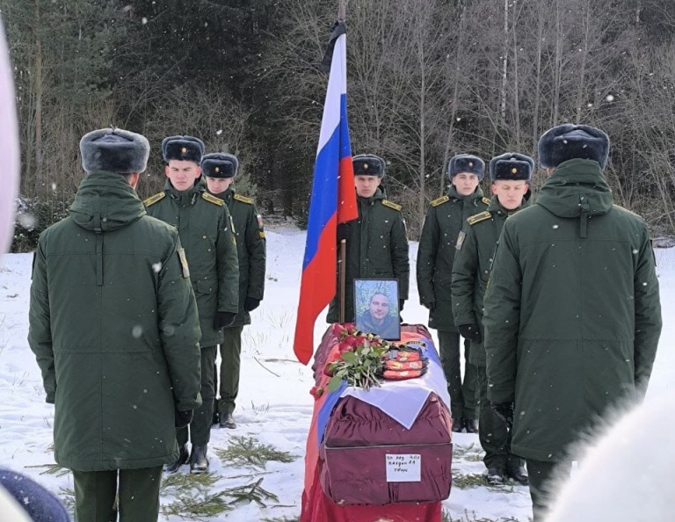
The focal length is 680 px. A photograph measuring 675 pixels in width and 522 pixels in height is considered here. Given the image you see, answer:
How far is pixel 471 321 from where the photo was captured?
14.5ft

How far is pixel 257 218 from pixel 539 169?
1350 cm

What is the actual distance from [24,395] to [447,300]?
400 cm

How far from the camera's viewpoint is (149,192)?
18344 millimetres

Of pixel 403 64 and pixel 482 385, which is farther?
pixel 403 64

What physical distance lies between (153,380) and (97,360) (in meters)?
0.24

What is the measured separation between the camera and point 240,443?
5.00 meters

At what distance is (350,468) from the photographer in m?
3.07

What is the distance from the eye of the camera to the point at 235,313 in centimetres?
459

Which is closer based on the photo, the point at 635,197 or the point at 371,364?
the point at 371,364

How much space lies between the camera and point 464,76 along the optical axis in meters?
21.5

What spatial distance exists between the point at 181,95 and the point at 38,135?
5.21 m

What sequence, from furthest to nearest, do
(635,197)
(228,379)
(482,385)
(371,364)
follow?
(635,197) > (228,379) > (482,385) > (371,364)

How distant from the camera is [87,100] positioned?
66.5 ft

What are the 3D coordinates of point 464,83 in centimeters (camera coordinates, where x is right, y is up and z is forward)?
(400, 561, 2148)

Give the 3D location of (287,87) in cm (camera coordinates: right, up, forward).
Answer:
(-167, 585, 2295)

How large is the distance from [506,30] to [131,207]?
20499mm

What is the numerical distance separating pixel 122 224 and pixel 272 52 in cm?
2139

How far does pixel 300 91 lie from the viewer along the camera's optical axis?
22516 millimetres

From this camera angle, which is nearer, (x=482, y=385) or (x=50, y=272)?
(x=50, y=272)

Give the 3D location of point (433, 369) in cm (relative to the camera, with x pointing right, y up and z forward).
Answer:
(50, -57, 356)

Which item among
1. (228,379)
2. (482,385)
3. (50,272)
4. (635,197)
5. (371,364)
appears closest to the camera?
(50,272)

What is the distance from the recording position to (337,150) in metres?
4.94
